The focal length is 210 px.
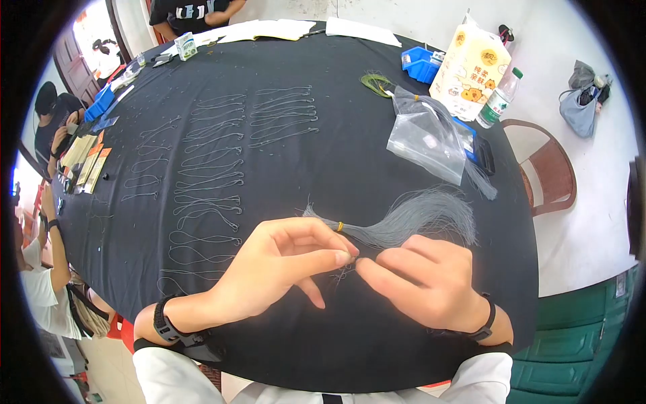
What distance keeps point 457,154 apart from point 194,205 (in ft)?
1.59

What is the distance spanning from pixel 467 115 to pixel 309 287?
1.836 feet

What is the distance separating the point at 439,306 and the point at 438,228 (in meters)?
0.23

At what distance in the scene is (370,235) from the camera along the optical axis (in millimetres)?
297

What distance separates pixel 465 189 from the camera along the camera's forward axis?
35.1 cm

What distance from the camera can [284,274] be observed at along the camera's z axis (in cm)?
13.1

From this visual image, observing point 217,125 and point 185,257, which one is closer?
point 185,257

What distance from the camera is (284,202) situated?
304mm

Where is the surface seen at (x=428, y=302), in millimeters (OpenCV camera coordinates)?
(67, 63, 117)

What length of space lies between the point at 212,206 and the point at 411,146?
1.135 ft

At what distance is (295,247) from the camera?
190 mm

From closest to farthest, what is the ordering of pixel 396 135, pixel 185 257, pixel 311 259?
pixel 311 259, pixel 185 257, pixel 396 135

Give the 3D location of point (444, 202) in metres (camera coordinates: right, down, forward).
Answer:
(0.209, -0.010, 0.333)

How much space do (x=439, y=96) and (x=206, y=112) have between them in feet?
1.83

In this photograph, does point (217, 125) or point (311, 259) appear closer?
point (311, 259)

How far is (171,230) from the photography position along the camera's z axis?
0.855ft

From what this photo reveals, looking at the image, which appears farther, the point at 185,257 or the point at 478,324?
the point at 185,257

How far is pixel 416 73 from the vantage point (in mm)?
454

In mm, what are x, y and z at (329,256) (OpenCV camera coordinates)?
(1, 36, 152)

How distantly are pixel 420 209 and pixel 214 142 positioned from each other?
1.287 ft

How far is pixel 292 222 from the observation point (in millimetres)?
161

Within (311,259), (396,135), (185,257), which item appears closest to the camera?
(311,259)

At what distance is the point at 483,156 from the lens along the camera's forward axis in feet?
1.27
